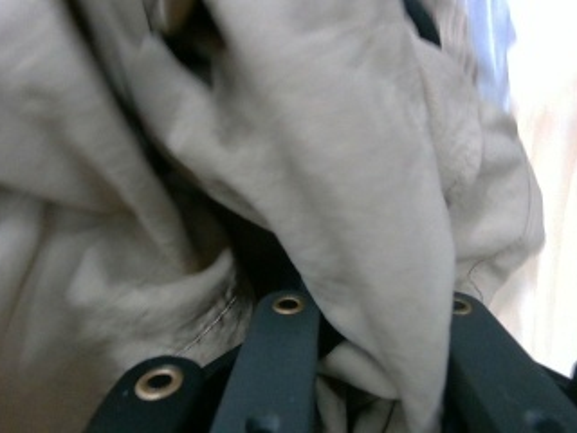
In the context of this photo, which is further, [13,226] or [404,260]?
[13,226]

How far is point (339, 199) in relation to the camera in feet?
0.213

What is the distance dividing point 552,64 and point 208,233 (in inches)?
9.90

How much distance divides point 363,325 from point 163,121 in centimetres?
5.7

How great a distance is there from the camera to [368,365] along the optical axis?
7.1 cm

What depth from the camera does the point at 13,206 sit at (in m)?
0.100

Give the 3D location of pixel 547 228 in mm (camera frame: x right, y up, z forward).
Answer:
(118, -5, 169)

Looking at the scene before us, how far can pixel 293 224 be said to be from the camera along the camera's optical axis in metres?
0.073

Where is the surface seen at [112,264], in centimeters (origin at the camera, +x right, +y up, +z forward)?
(-4.5, -1.2, 10.3)

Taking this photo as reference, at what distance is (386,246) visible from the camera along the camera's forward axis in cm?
6.4

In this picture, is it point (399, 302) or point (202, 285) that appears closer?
point (399, 302)

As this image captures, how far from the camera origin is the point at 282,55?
64mm

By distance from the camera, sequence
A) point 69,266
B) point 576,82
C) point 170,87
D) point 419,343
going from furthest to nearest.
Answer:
1. point 576,82
2. point 69,266
3. point 170,87
4. point 419,343

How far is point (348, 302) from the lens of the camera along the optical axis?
0.070 meters

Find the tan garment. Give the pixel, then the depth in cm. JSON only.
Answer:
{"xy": [366, 208], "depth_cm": 6.4}

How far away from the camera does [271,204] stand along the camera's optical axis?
0.075 metres

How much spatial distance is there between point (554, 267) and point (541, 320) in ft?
0.085
